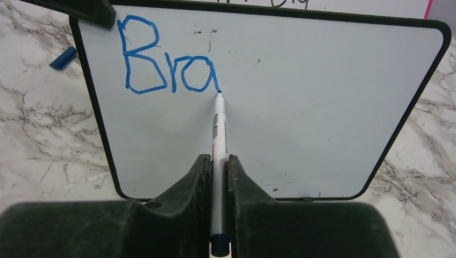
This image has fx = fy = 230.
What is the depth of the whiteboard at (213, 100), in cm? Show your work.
Real span ≈ 29.2 cm
Endpoints: (92, 100), (416, 100)
Apparent span = 416 − 92 = 324 px
Distance = focal length × real span / apparent span = 230 × 29.2 / 324 = 20.7 cm
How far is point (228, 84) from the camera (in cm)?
19.7
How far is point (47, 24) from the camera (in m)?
0.362
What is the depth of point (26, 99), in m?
0.316
